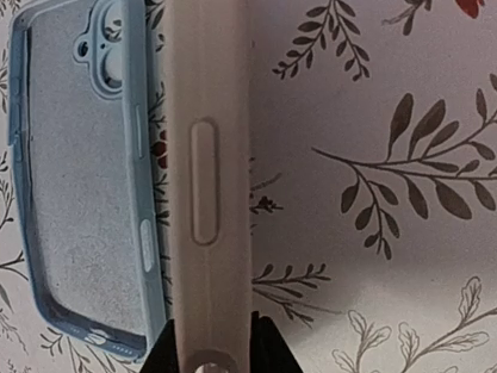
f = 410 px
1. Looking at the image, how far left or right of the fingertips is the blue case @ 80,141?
0.054 m left
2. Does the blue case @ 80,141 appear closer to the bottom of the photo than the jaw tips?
no
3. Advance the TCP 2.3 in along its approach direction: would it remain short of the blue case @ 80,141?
yes
